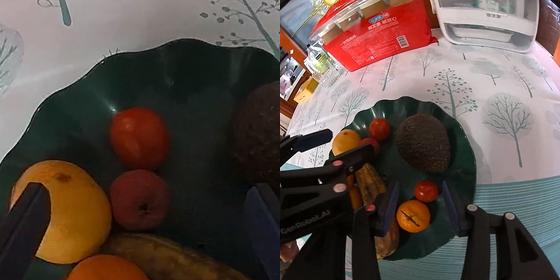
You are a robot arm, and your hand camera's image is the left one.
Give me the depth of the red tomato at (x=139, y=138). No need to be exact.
I'd estimate 7 in.
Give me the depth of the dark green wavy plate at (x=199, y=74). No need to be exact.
I'd estimate 8 in.
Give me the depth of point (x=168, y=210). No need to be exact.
I'd estimate 7 in.
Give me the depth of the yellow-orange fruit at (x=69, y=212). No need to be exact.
I'd estimate 6 in.
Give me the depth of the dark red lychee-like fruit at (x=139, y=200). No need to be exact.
I'd estimate 6 in.
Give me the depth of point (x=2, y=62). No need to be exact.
I'd estimate 9 in.
